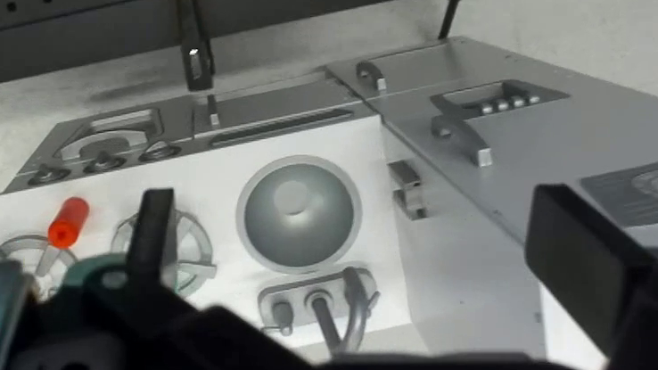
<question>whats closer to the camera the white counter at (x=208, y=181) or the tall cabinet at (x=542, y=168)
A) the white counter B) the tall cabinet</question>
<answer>B</answer>
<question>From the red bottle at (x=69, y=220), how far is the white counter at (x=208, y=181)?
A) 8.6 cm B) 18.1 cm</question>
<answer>B</answer>
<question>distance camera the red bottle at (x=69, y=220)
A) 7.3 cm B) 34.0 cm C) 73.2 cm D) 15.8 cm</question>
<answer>C</answer>
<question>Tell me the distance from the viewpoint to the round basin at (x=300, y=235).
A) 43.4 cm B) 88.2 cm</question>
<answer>B</answer>
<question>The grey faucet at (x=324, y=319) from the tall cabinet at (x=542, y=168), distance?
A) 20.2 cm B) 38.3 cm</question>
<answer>B</answer>
